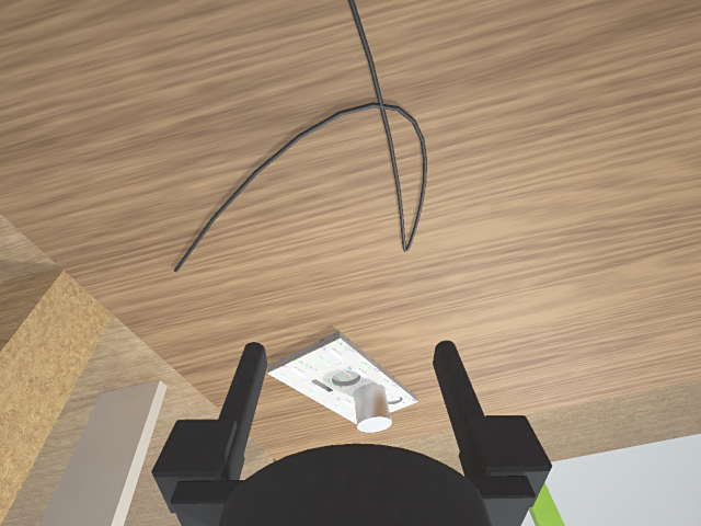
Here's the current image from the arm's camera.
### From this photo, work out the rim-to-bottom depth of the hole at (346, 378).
~0.7 cm.

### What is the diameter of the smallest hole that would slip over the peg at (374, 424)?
~4.3 cm.

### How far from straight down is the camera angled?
~42°.

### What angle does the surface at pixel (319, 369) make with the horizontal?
~0°.

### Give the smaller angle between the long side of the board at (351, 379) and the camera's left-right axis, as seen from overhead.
~57°.

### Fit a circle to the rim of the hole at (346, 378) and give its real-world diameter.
~3.6 cm.

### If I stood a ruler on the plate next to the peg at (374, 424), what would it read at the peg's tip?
~4.3 cm.

